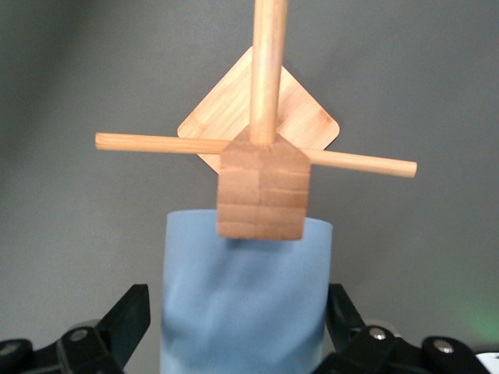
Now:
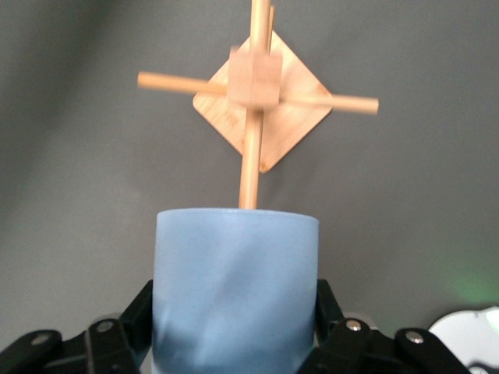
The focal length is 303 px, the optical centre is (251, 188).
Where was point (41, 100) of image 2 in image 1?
[1, 132]
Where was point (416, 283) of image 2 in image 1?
[431, 322]
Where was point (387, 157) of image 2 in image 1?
[398, 188]
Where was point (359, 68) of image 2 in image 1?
[365, 90]
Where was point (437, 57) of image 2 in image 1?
[451, 77]
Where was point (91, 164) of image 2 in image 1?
[63, 202]
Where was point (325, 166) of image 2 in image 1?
[329, 199]
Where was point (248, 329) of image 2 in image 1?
moved
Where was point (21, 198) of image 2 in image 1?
out of view
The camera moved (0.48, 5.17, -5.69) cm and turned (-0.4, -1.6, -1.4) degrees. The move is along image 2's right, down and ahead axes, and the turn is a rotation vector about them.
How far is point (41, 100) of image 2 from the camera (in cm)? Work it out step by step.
Same point in image 1: (1, 132)
Lens distortion: small
Corrected for the turn = (1, 132) rotated by (0.4, 1.6, 1.4) degrees = (16, 125)
Parallax in x = 16 - 41 = -25 px
Pixels from centre = 16 - 251 = -235 px
Depth = (focal length · move right - pixels from centre · move ahead) / parallax = (303 · 0.48 - (-235) · (-5.69)) / (-25) = (145.44 - 1337.15) / (-25) = -1191.71 / (-25) = 47.7 cm
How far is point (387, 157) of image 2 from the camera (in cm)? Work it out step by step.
Same point in image 1: (398, 188)
Lens distortion: small
Corrected for the turn = (398, 188) rotated by (0.4, 1.6, 1.4) degrees = (409, 190)
Parallax in y = 190 - 157 = 33 px
Pixels from centre = 190 - 188 = 2 px
Depth = (focal length · move down - pixels from centre · move ahead) / parallax = (303 · 5.17 - 2 · (-5.69)) / 33 = (1566.51 - (-11.38)) / 33 = 1577.89 / 33 = 47.8 cm
